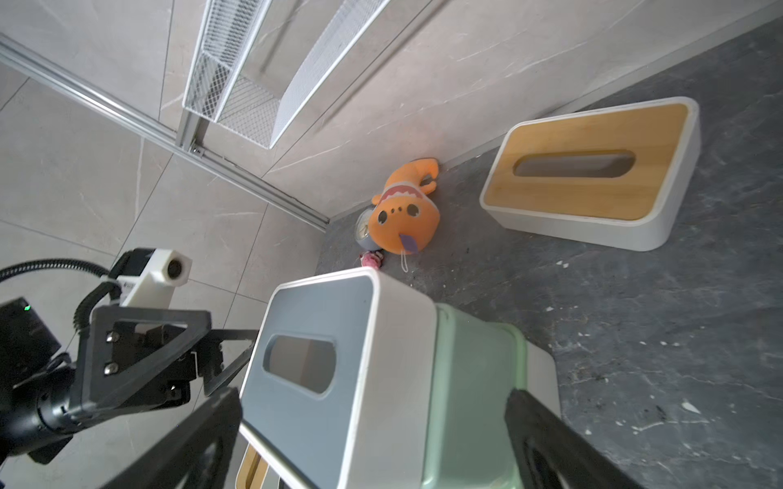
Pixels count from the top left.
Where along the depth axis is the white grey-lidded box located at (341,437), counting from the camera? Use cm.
I'd say 15.1 cm.
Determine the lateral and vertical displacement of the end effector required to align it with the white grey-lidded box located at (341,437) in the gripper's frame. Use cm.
That's 2.1 cm to the left and 6.8 cm down.
